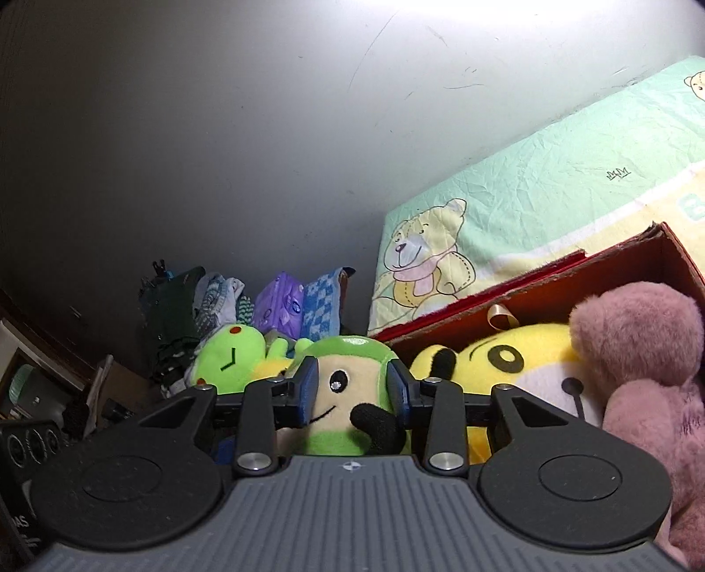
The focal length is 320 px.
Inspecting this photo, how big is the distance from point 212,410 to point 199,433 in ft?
0.05

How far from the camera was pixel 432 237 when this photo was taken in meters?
0.47

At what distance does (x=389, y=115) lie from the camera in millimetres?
489

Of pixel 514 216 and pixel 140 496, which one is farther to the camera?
pixel 514 216

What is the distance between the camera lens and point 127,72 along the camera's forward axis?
1.429 feet

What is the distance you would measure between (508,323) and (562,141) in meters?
0.40

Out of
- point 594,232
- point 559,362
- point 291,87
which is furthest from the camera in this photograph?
point 291,87

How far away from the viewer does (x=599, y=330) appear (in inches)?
4.30

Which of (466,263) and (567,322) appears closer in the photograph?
(567,322)

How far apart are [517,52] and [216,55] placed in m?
0.49

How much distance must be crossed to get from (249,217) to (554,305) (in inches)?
25.30

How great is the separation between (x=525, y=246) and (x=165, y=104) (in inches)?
26.19

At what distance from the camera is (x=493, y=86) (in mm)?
418

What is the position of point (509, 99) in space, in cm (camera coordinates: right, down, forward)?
(25.1, -30.2, 42.7)

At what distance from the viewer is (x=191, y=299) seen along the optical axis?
603 millimetres

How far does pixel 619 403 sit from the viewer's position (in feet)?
0.29

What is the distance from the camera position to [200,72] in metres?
0.45

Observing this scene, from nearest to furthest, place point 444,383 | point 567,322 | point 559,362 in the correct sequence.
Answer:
point 444,383, point 559,362, point 567,322

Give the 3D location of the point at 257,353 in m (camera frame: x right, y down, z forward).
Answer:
(-0.138, 0.098, 0.451)

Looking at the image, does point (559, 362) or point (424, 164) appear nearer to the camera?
point (559, 362)

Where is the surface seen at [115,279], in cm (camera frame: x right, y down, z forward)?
(-83.0, -2.2, 92.7)

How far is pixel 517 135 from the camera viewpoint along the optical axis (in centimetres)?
46.7

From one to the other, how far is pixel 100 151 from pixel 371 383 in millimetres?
850
